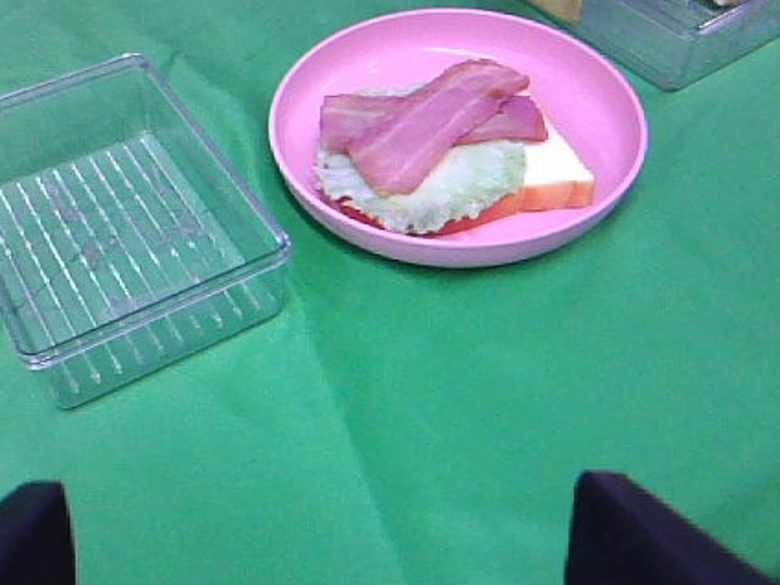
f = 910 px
Input: distance camera the sandwich at (457, 153)
Roughly is fine. Tell me briefly.
Output: The camera is 50 cm from the sandwich at (457, 153).
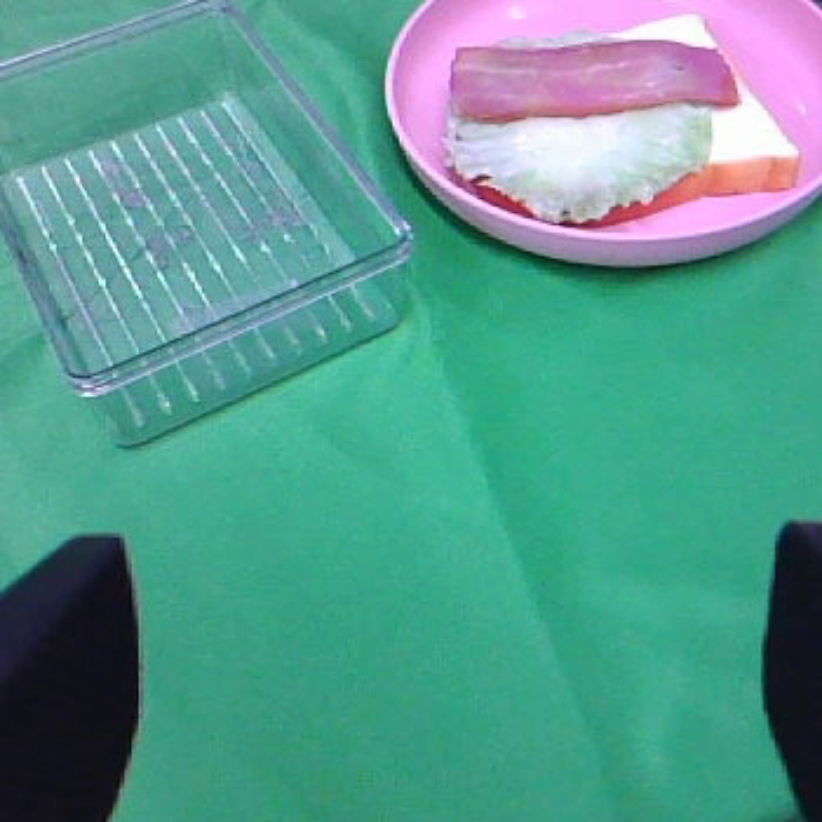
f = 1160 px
Input: distance camera the sandwich at (595, 132)
Roughly is fine. Tell me briefly.
Output: The camera is 50 cm from the sandwich at (595, 132).
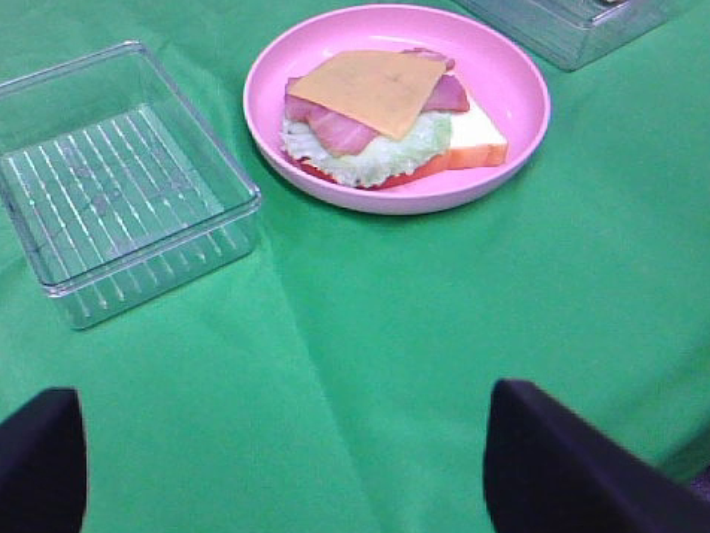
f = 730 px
Input: distance camera the sandwich at (376, 118)
Roughly is fine. Tell me briefly.
Output: The camera is 48 cm from the sandwich at (376, 118).
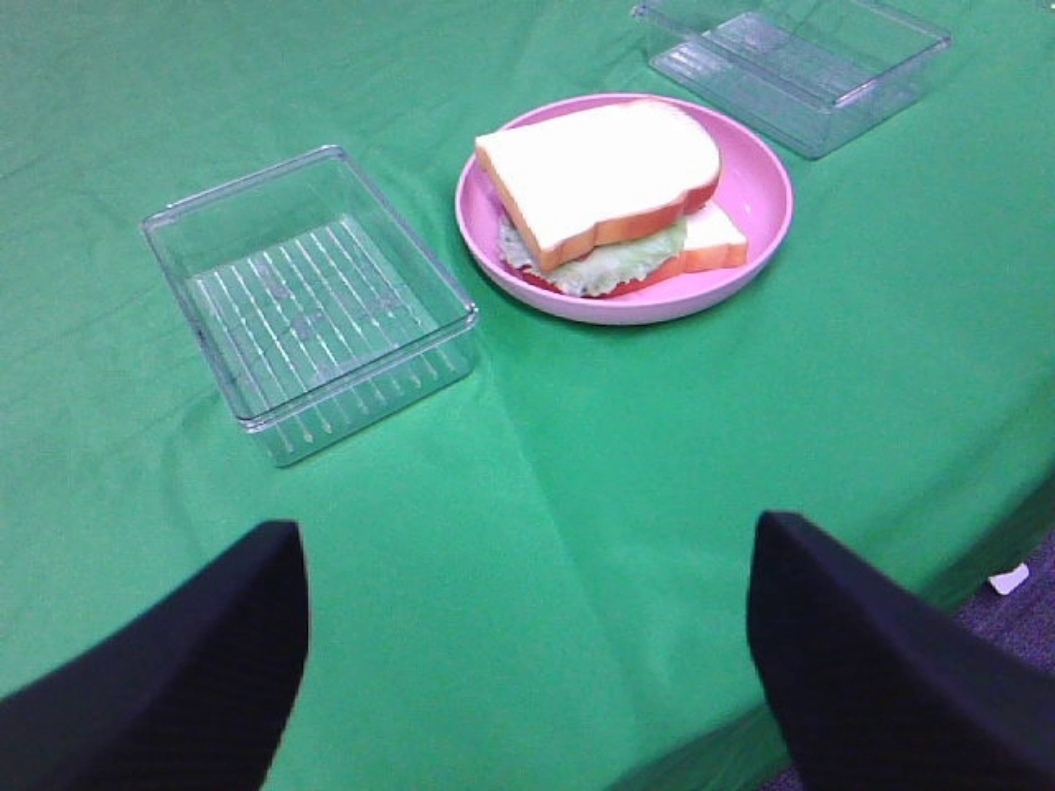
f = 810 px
Input: distance camera the bread slice at (605, 173)
Roughly is fine. Tell me briefly.
Output: The camera is 50 cm from the bread slice at (605, 173).
